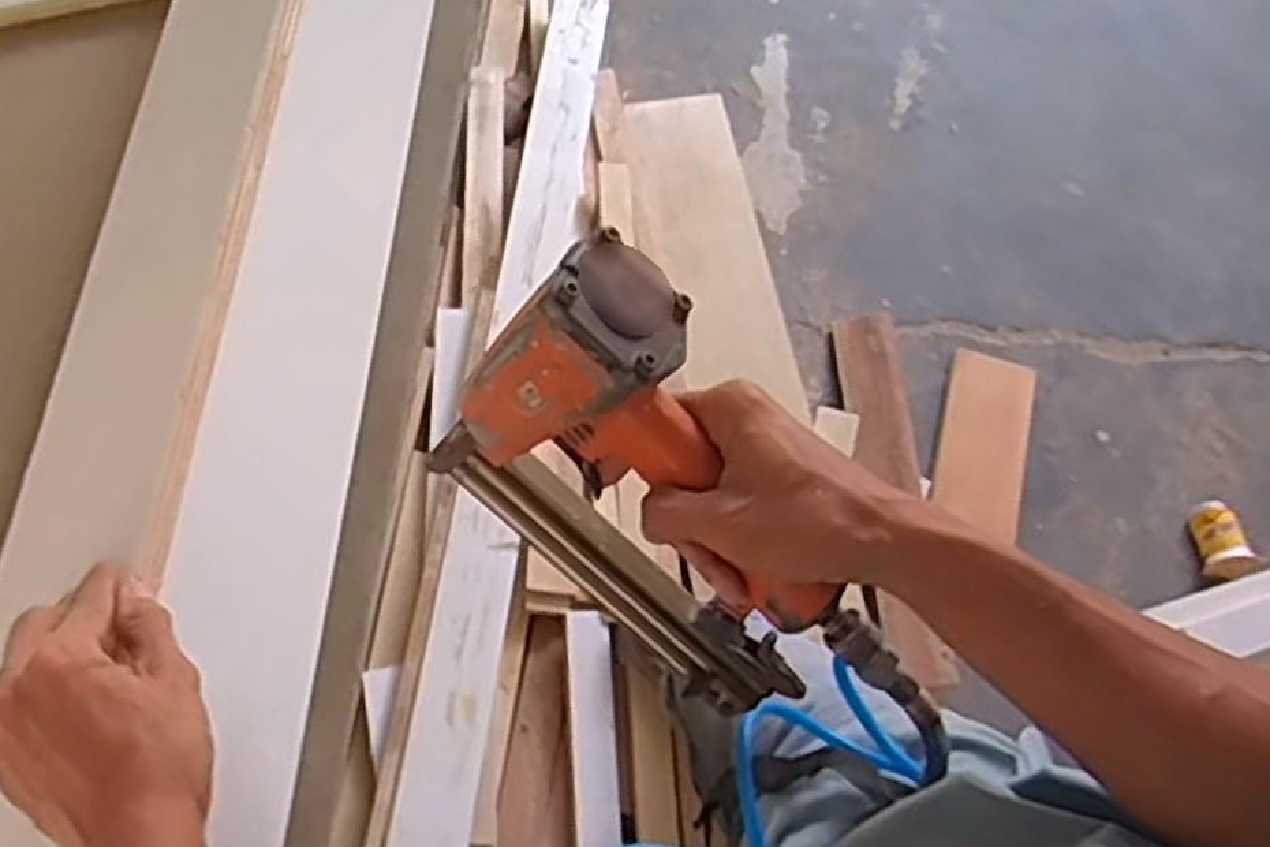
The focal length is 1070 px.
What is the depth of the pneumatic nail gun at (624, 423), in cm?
50.6
